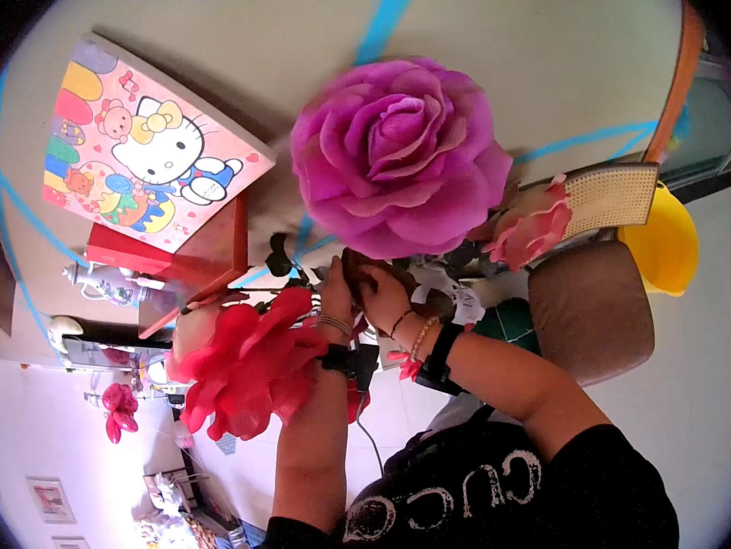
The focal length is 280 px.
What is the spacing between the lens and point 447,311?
0.525 metres

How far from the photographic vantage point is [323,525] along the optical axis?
0.678ft

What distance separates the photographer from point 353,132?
20.7 centimetres

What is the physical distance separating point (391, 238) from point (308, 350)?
0.134 m

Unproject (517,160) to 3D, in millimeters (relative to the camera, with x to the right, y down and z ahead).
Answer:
(283, -220, 444)

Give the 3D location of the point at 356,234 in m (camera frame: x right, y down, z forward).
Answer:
(-0.008, -0.035, 0.245)

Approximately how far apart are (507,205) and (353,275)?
11.21 inches

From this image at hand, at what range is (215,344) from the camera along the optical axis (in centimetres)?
20.5

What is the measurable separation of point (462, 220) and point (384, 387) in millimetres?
1327

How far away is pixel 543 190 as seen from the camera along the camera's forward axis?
1.229 ft

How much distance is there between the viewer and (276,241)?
57.8cm

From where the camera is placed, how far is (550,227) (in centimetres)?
33.4

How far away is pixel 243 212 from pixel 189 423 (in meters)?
0.259

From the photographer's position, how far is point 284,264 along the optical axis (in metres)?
0.558

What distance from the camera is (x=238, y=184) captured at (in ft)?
1.049

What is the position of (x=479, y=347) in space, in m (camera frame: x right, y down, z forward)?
(0.131, 0.082, 0.296)
